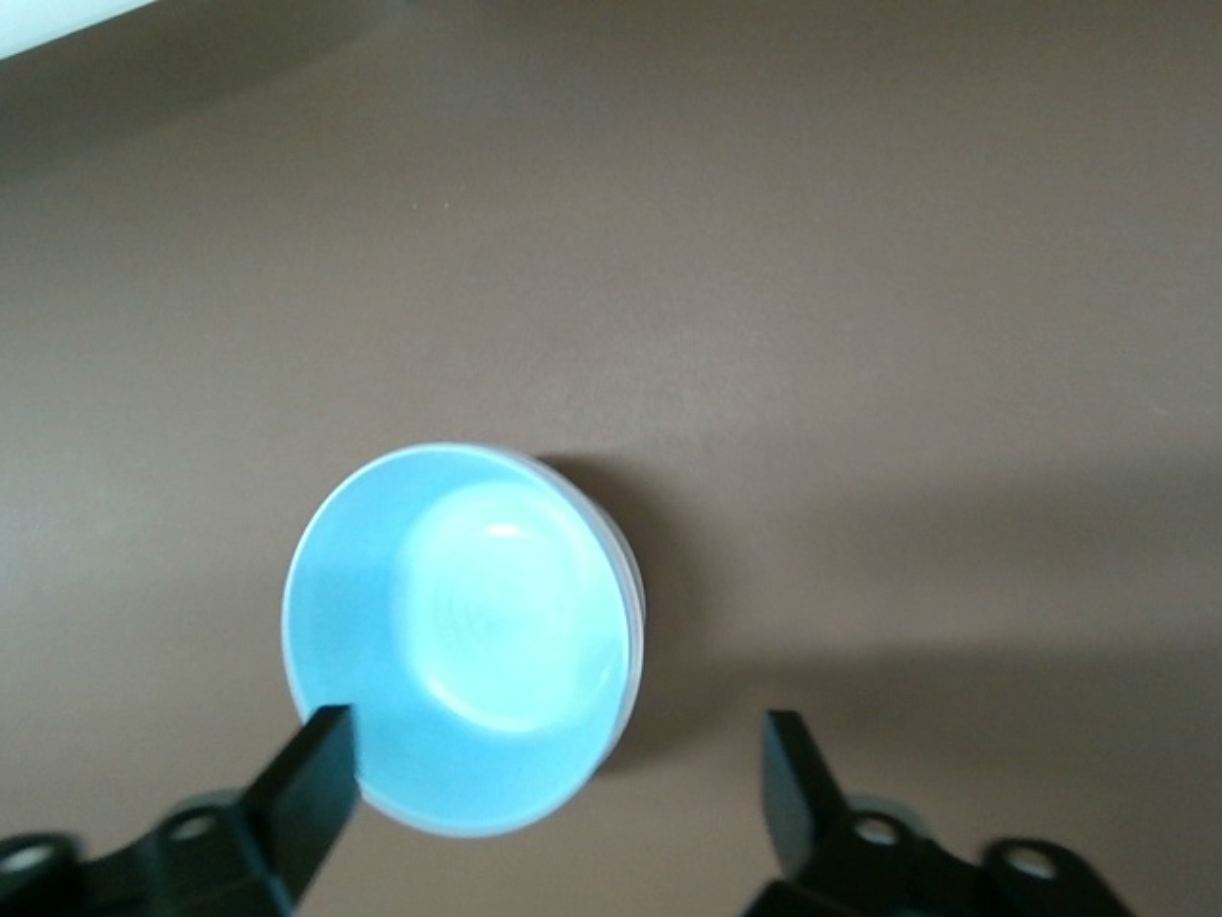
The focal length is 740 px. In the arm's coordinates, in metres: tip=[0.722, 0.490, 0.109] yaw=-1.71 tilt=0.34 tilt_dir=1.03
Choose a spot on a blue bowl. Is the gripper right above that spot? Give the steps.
Blue bowl: at (464, 600)
Where the gripper would land: (646, 659)
Offset right in the picture ≈ -0.073 m
Offset up in the picture ≈ 0.011 m
Picture right, in the arm's axes = (cos(yaw), sin(yaw)) = (cos(-1.71), sin(-1.71)) = (-0.139, -0.990)
Picture up, in the arm's axes = (-sin(yaw), cos(yaw)) = (0.990, -0.139)
Move = offset right * picture right + offset up * picture up = -0.073 * (-0.139, -0.990) + 0.011 * (0.990, -0.139) = (0.021, 0.071) m
Goal = tip + move = (0.722, 0.490) + (0.021, 0.071) = (0.743, 0.561) m
Distance to move = sqrt(0.021^2 + 0.071^2) = 0.074 m
Lined up (within 0.02 m)? 0.074 >= 0.02, so no
